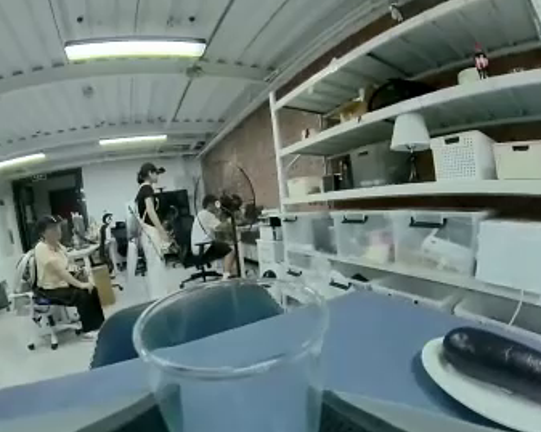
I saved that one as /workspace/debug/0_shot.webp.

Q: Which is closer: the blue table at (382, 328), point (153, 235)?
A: The blue table at (382, 328)
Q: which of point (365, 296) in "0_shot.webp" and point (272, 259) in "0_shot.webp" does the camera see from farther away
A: Point (272, 259) in "0_shot.webp"
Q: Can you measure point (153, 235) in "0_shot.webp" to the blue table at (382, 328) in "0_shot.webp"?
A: 2.58 m
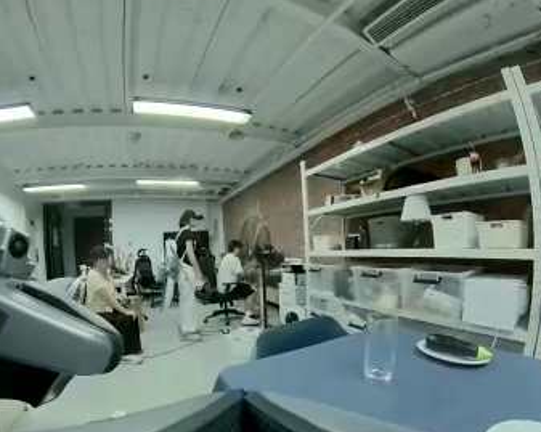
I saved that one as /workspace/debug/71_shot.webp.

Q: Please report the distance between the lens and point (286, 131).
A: 3.77 m
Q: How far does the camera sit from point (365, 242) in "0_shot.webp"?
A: 1.39 m
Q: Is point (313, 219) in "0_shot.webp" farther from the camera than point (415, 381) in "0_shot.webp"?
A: Yes
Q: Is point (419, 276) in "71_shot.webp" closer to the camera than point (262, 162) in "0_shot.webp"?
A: Yes
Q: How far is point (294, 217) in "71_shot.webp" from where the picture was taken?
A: 3.84 m
